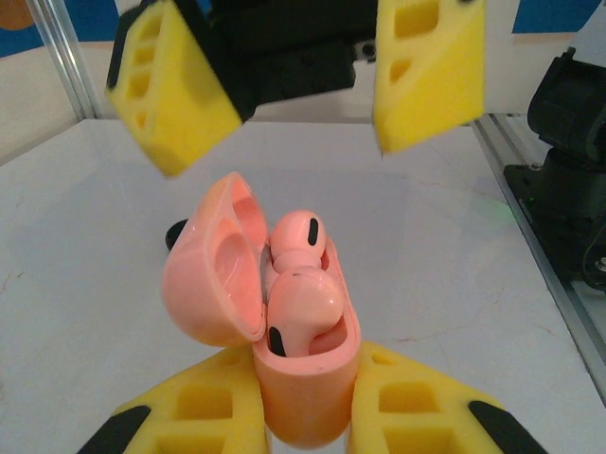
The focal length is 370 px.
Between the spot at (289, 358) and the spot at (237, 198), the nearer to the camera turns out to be the spot at (289, 358).
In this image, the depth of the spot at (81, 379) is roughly 259mm.
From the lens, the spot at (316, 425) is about 71mm away.
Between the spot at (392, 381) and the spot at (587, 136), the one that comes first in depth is the spot at (392, 381).
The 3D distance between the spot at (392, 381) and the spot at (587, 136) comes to 326mm.
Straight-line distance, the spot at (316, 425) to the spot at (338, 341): 16mm.
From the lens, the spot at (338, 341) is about 72mm away.
